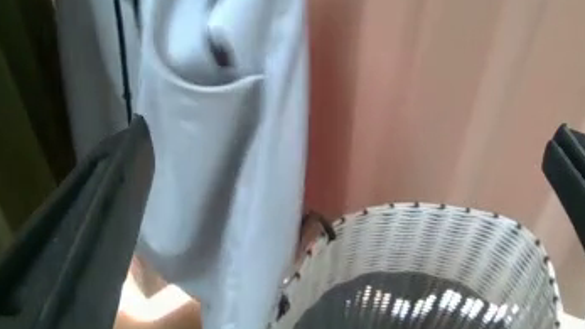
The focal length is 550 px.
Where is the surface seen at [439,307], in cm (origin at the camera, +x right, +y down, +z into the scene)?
(24.7, 24.0, 90.8)

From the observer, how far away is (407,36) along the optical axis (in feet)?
2.602

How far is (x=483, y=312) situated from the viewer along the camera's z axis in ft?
2.824

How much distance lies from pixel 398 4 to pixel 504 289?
0.451m

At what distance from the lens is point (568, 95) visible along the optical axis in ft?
2.915

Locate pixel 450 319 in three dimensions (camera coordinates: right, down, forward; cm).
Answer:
(26.7, 26.0, 90.9)

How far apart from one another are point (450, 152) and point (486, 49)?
0.690 feet

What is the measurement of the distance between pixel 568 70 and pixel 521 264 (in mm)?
319

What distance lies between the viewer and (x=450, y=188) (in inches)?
40.43

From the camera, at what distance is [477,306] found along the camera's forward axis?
86.8 centimetres

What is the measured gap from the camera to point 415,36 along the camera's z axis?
79.4cm

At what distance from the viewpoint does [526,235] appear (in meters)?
0.784

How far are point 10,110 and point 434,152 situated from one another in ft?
2.184

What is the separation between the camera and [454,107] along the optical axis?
0.897 m

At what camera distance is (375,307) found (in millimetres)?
905

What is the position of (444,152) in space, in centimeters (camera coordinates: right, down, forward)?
(27.1, -2.1, 96.5)
